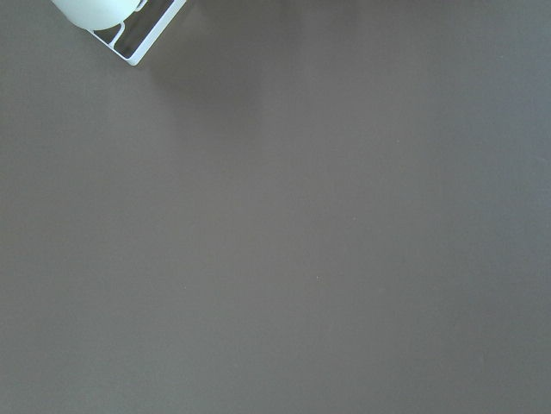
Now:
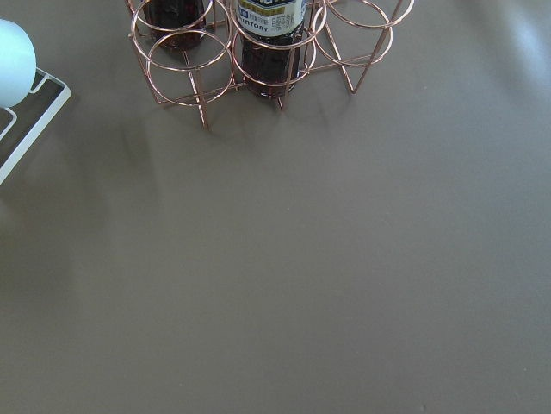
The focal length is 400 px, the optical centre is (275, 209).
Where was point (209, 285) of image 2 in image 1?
[399, 120]
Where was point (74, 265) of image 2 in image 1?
[263, 75]
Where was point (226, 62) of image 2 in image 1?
out of view
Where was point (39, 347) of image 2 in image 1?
[223, 150]
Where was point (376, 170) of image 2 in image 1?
out of view
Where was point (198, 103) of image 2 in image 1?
out of view
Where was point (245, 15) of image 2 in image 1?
out of view
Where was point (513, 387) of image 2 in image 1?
out of view
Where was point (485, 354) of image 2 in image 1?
out of view
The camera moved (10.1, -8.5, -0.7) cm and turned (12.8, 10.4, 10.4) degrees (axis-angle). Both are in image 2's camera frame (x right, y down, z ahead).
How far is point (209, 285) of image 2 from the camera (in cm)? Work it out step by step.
Same point in image 1: (399, 120)
Lens distortion: small
Corrected for the turn = (399, 120) rotated by (-12.8, -10.4, -10.4) degrees = (312, 199)
Parallax in x = 312 − 209 = 103 px
Pixels from centre = 312 − 275 = 37 px
Depth = (focal length × move right − pixels from centre × move ahead) ÷ parallax = (400 × 10.1 − 37 × (-0.7)) ÷ 103 = (4040 − (-25.9)) ÷ 103 = 4065.9 ÷ 103 = 39.5 cm
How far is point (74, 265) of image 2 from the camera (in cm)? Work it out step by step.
Same point in image 1: (263, 75)
Lens distortion: small
Corrected for the turn = (263, 75) rotated by (-12.8, -10.4, -10.4) degrees = (176, 177)
Parallax in x = 176 − 74 = 102 px
Pixels from centre = 176 − 275 = -99 px
Depth = (focal length × move right − pixels from centre × move ahead) ÷ parallax = (400 × 10.1 − (-99) × (-0.7)) ÷ 102 = (4040 − 69.3) ÷ 102 = 3970.7 ÷ 102 = 38.9 cm
